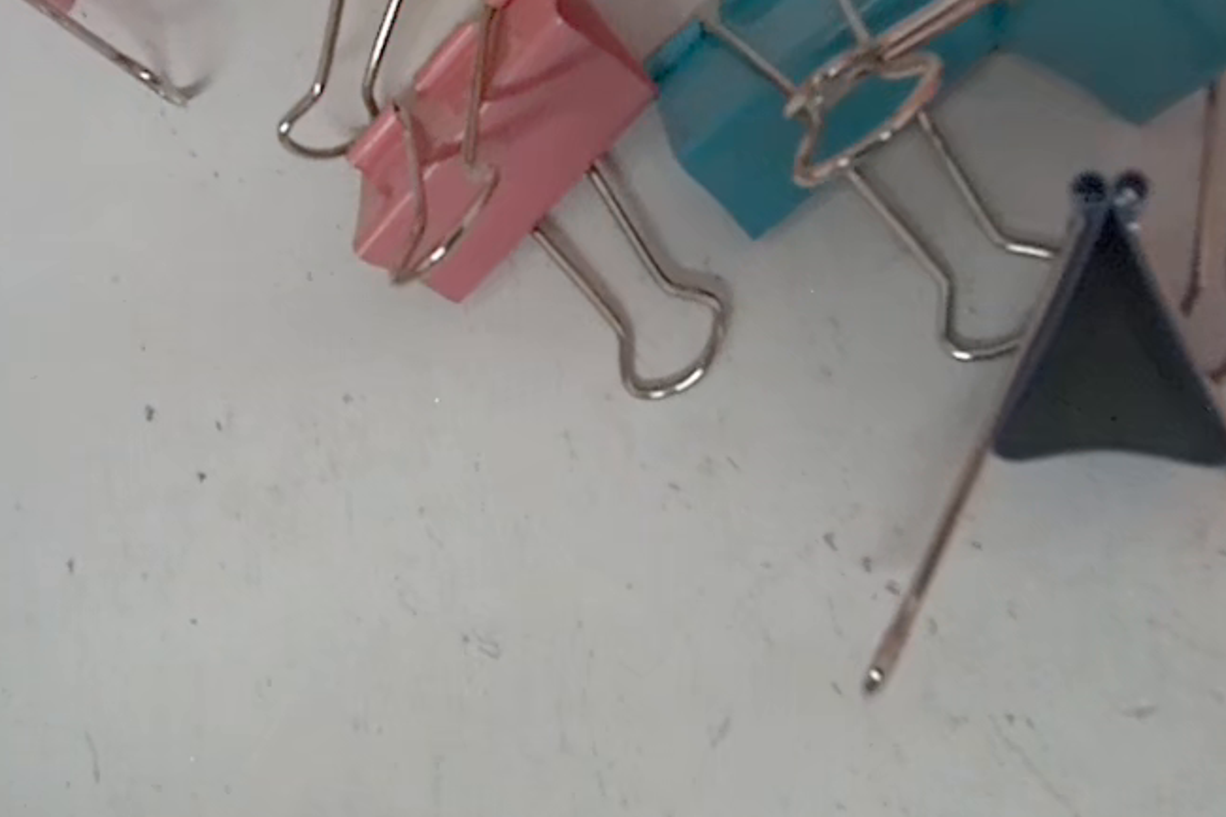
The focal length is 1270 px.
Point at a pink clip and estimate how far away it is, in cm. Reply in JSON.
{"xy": [568, 93], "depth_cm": 19.9}
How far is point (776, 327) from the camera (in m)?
0.204
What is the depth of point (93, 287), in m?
0.256
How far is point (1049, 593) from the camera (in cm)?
18.5
